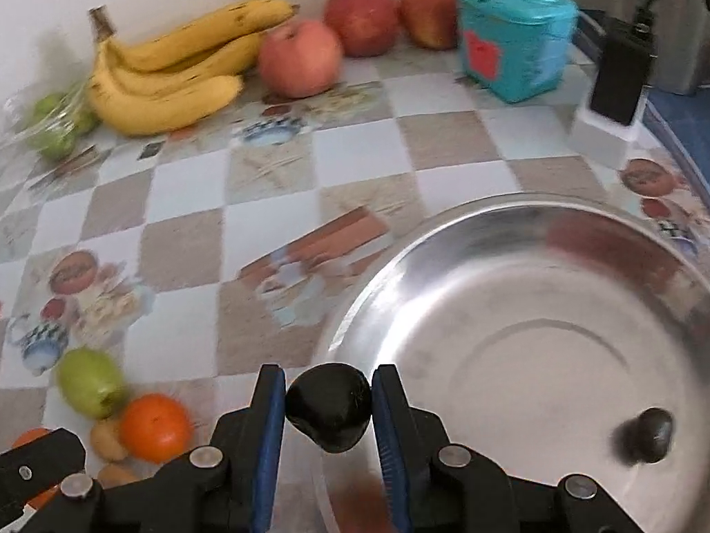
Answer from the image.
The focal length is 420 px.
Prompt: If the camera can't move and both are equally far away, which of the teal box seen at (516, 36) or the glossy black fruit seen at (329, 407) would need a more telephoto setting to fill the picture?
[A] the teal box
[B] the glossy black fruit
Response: [B] the glossy black fruit

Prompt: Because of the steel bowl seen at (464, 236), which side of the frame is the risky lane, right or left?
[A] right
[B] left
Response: [A] right

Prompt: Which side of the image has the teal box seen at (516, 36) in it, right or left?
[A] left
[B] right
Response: [B] right

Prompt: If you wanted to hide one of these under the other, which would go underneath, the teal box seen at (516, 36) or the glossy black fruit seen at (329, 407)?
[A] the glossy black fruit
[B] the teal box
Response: [A] the glossy black fruit

